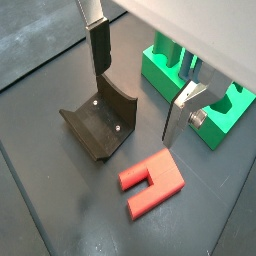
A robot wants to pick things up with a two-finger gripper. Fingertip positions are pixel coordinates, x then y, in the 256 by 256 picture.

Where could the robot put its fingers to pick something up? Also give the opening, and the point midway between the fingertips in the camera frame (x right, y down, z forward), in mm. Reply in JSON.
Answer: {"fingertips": [[140, 158], [162, 212]], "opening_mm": 83, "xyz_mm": [46, 77, 285]}

